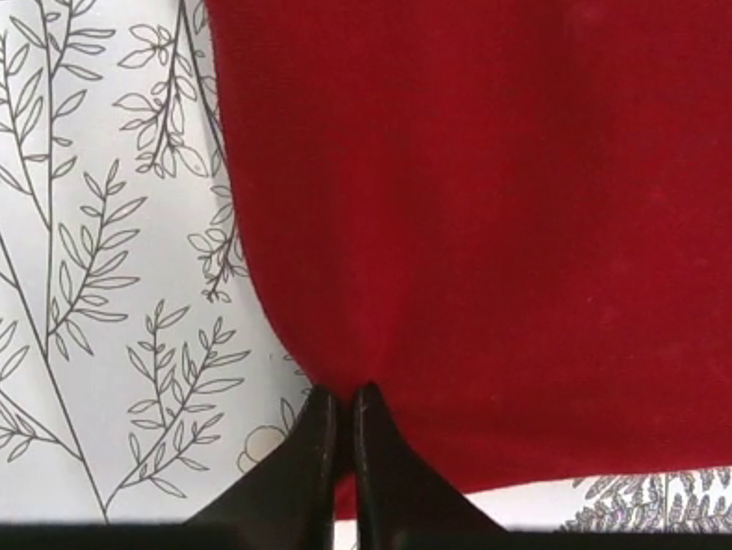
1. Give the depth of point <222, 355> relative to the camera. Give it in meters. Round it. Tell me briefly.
From the lens, point <222, 355> is about 0.15 meters away.
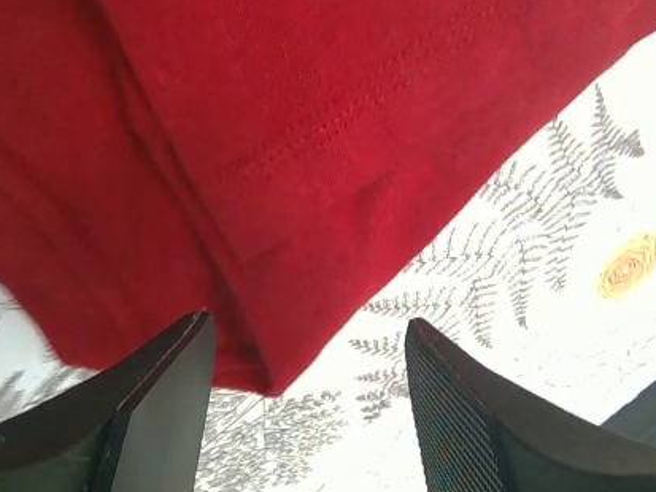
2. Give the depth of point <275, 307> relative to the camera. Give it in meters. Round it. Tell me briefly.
From the lens, point <275, 307> is about 0.18 meters away.
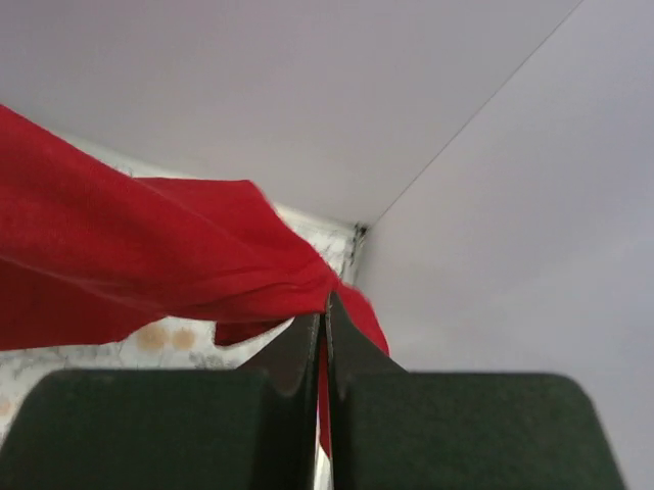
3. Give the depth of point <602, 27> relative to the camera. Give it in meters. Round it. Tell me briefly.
From the lens, point <602, 27> is about 0.31 meters away.
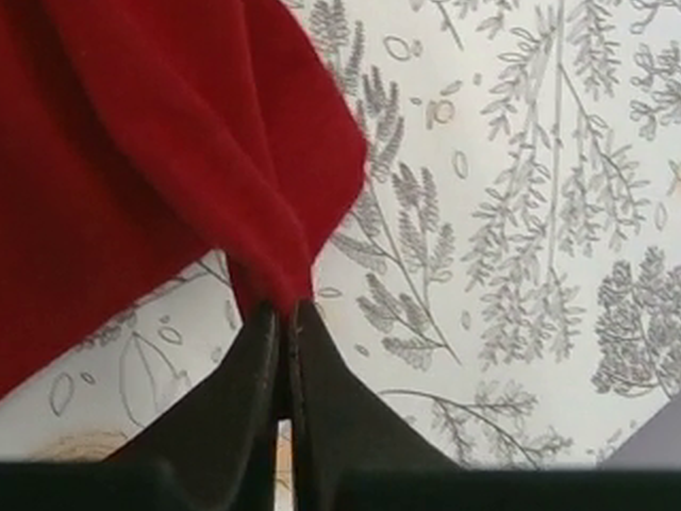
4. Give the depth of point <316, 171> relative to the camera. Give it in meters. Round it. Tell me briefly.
From the lens, point <316, 171> is about 0.21 meters away.
